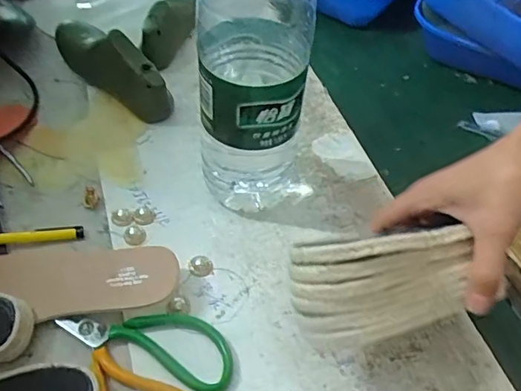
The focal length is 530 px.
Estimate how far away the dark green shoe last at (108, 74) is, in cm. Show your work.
Edges: (61, 23), (172, 113)
True size ≈ 16.7 cm
Size in pixels = √((172 − 61)² + (113 − 23)²) = 143 px
Depth = focal length × true size ÷ size in pixels = 530 × 16.7 ÷ 143 = 61.9 cm
